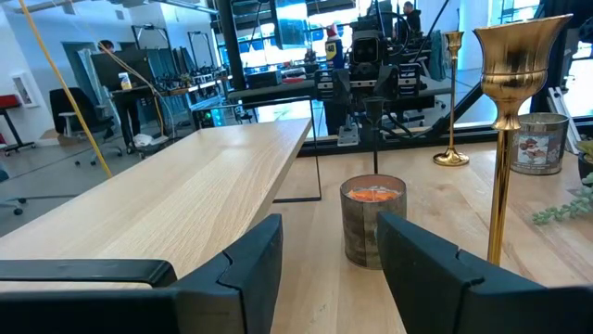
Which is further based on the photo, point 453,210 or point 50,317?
point 453,210

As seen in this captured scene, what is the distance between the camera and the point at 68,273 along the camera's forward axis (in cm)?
10.8

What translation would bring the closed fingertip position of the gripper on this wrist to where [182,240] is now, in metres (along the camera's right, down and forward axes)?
(-0.081, 0.023, 0.072)

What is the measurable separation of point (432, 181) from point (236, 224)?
44.0 centimetres

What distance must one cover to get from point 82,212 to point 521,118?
64.8 centimetres

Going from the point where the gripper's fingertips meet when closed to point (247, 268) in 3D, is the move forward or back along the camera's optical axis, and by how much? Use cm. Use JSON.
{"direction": "back", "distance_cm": 4.4}

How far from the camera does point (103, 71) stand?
12.409 feet

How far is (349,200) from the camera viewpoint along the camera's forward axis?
33.0 centimetres

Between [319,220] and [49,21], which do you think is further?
[49,21]

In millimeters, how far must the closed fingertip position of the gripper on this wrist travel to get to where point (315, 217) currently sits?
368

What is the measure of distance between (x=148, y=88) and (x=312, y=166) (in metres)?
4.099

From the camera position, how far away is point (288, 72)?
1.116m

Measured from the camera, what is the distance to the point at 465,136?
68.3 cm

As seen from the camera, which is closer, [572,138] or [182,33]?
[572,138]

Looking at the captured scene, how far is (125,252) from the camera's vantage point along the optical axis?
0.178m

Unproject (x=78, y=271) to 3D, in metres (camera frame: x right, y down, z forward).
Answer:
(-0.081, 0.037, 0.108)

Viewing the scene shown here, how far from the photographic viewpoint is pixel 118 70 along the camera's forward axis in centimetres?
386.0

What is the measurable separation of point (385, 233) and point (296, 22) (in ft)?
3.640

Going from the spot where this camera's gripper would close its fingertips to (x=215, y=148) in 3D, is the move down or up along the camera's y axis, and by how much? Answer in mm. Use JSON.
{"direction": "up", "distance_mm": 47}

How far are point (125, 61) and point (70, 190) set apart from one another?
70.84 inches

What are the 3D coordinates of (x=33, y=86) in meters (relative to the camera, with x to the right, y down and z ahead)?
(-4.123, -1.304, 4.618)

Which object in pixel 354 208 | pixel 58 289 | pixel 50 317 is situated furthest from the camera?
pixel 354 208

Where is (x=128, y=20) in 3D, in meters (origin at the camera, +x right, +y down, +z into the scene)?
(-2.519, -2.209, 4.386)

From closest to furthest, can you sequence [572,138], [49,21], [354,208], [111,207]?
[111,207], [354,208], [572,138], [49,21]

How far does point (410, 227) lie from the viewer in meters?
0.088

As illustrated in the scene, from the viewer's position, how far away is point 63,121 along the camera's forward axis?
385.0cm

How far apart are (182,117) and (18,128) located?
263.8 cm
